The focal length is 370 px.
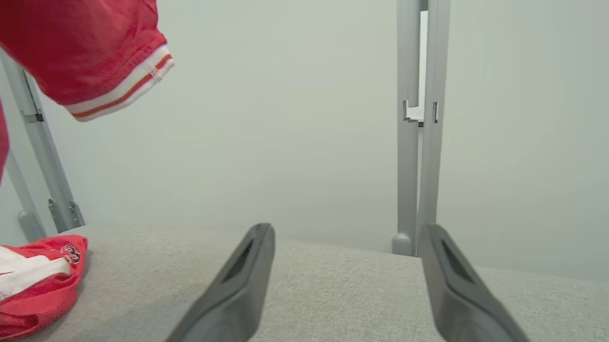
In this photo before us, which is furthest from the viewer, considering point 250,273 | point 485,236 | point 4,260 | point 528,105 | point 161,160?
point 161,160

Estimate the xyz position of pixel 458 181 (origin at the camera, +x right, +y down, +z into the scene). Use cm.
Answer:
(27.8, 2.0, 64.2)

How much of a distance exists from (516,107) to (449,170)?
0.15m

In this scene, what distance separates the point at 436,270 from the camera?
0.09 metres

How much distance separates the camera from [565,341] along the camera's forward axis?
0.857ft

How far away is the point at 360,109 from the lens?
27.28 inches

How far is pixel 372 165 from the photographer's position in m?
0.71

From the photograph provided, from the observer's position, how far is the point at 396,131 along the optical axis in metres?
0.68

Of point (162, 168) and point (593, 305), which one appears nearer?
point (593, 305)

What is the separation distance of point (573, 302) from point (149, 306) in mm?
404

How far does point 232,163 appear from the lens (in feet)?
2.82

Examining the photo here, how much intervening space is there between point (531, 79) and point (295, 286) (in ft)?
1.57

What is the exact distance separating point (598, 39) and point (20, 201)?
4.389ft

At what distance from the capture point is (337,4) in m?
0.66

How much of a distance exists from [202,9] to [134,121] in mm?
341

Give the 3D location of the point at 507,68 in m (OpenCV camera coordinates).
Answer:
(0.315, -0.160, 0.562)

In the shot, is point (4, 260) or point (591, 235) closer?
point (4, 260)

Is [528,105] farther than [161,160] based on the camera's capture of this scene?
No

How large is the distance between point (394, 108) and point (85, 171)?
2.933 ft

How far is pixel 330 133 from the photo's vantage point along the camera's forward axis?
0.73m

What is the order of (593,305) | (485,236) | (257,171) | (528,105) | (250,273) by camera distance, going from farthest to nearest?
(257,171)
(485,236)
(528,105)
(593,305)
(250,273)

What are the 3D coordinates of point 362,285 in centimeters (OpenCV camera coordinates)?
(5.9, 11.7, 36.3)

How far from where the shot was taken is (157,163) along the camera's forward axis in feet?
3.15
